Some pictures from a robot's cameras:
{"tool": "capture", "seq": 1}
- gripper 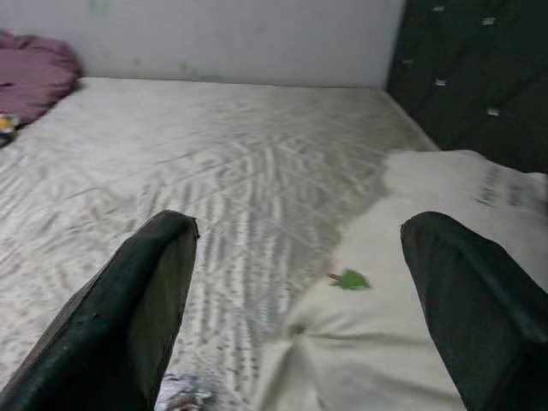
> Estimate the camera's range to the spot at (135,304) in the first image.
62 mm
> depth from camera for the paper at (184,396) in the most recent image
412 mm
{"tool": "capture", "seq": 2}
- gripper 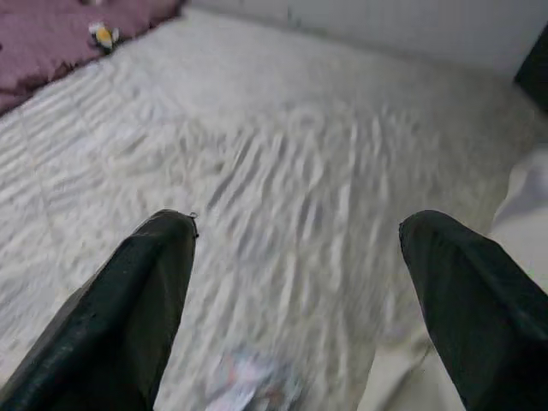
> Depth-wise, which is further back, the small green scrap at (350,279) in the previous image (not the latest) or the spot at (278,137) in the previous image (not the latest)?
The spot at (278,137) in the previous image (not the latest)
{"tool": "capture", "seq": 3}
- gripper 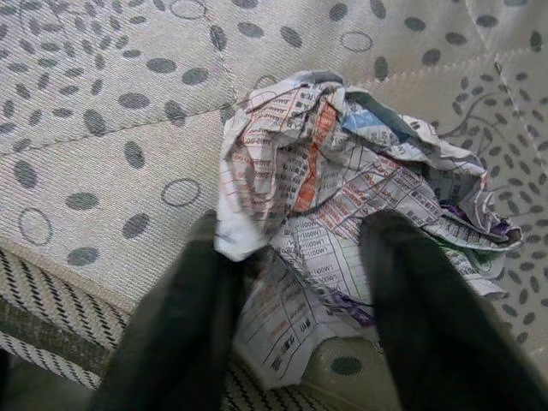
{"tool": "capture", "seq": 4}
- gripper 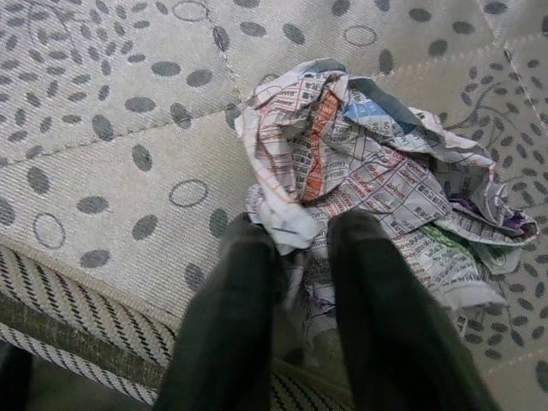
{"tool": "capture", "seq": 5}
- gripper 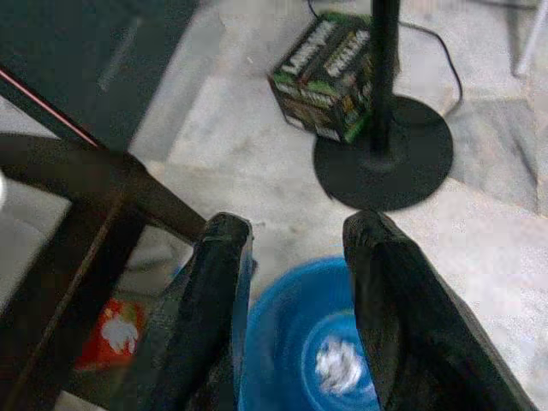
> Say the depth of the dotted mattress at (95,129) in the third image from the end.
102 mm
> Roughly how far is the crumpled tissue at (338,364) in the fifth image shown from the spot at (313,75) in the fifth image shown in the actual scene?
528 mm
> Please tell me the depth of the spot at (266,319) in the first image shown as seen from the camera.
526 mm
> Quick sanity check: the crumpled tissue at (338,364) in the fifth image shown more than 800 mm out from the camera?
No
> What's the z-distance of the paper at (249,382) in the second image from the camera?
324 mm
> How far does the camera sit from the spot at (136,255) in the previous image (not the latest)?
99 mm
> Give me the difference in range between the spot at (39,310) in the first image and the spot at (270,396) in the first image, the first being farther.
107 mm
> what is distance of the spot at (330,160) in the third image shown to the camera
96 mm
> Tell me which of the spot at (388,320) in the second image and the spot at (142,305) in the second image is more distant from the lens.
The spot at (388,320) in the second image
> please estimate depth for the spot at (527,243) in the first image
467 mm
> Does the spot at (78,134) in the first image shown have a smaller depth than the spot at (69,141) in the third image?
No
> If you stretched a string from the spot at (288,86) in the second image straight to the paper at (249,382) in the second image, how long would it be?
732 mm
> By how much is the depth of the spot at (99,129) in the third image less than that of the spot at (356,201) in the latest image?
597 mm
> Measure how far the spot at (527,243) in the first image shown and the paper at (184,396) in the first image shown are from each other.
484 mm
